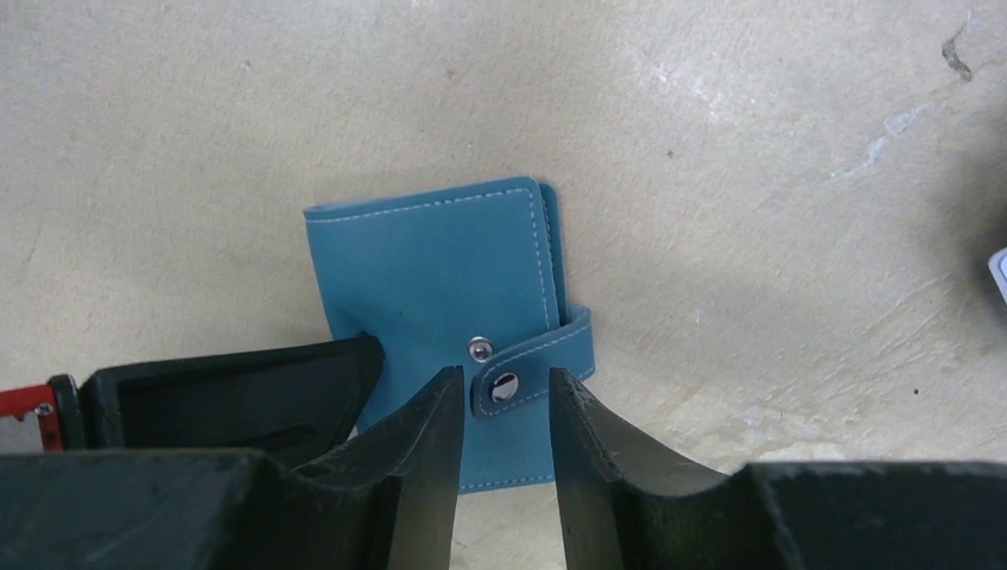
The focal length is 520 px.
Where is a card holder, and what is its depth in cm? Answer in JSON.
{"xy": [438, 261], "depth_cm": 16.0}
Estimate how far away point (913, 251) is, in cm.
15.7
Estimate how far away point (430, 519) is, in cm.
8.2
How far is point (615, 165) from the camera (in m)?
0.155
